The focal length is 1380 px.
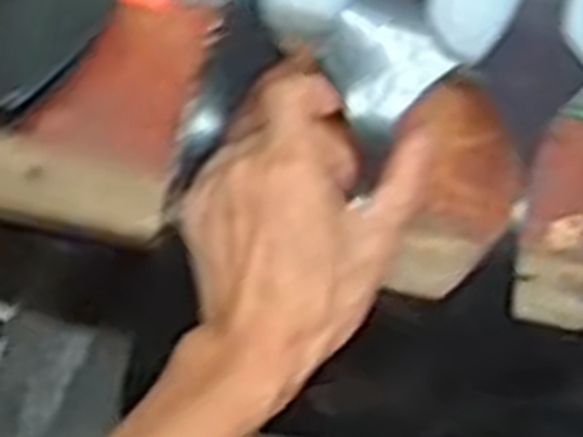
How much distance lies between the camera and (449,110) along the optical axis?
69.1 centimetres

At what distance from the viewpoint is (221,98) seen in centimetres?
64.9

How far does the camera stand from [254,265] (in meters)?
0.609

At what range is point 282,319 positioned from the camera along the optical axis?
60.1 centimetres

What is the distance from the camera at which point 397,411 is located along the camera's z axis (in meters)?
0.886

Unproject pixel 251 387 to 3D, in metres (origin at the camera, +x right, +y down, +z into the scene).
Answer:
(-0.017, 0.072, 0.593)

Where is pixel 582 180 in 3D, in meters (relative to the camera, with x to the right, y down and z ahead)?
(0.143, -0.019, 0.689)

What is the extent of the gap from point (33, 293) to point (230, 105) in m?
1.005

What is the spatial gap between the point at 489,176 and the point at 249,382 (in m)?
0.176

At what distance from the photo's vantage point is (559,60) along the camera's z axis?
2.157 feet

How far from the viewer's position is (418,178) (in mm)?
627

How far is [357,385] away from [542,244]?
22.8 cm

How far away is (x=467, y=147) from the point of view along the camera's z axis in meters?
0.692

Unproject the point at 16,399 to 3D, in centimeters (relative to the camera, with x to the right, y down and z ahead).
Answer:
(-31.4, 20.7, 156.9)

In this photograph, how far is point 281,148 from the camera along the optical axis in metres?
0.608
